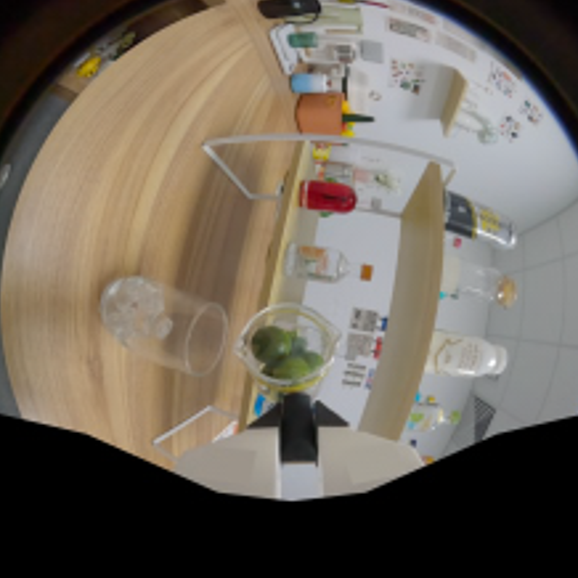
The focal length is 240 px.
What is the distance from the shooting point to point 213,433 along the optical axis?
1.581 feet

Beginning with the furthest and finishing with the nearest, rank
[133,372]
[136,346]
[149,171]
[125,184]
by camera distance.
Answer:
[133,372], [149,171], [125,184], [136,346]

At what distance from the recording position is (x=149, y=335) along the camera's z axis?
15.0cm

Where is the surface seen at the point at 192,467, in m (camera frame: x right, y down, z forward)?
(-0.036, 0.066, 0.060)

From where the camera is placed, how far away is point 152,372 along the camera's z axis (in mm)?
275

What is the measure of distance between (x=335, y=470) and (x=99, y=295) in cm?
25.0

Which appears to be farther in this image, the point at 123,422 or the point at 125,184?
the point at 123,422

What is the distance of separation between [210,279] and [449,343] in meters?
0.378

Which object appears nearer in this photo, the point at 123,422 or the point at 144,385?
the point at 123,422

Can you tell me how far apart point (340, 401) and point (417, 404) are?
1950 mm

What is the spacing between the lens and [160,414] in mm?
289

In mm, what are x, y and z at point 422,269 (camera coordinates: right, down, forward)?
(154, -24, 236)

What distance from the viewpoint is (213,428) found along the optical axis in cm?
48.3

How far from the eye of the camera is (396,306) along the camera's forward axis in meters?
0.345

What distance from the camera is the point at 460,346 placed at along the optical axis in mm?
199

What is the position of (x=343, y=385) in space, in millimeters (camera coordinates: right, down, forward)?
(490, 875, 1929)

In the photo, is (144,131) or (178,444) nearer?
(144,131)

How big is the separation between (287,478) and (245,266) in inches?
102.45

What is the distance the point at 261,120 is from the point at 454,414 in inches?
25.40

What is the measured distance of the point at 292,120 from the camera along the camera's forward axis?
59.4cm

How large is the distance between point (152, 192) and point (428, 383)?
2353mm

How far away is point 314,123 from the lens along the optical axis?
1.984ft

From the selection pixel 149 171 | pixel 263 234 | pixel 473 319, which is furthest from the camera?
pixel 473 319
